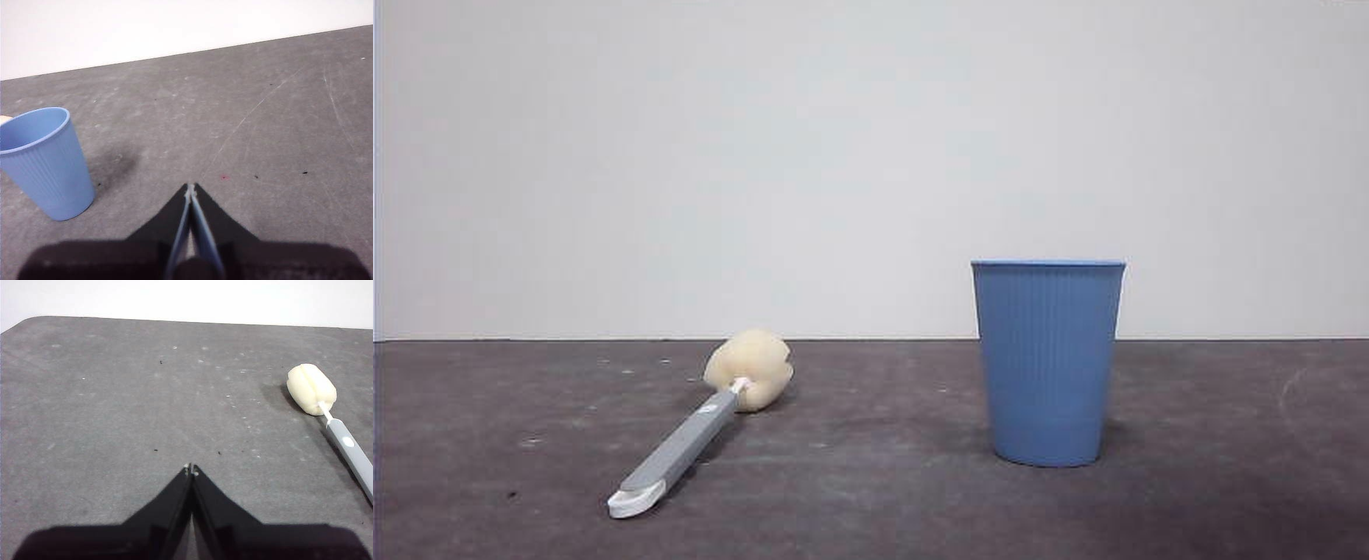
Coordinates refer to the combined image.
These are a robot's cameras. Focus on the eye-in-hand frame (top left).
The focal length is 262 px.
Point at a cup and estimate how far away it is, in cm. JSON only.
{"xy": [44, 164], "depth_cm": 23.2}
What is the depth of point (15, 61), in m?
0.79
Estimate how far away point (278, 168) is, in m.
0.30
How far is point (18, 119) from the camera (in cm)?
27.2
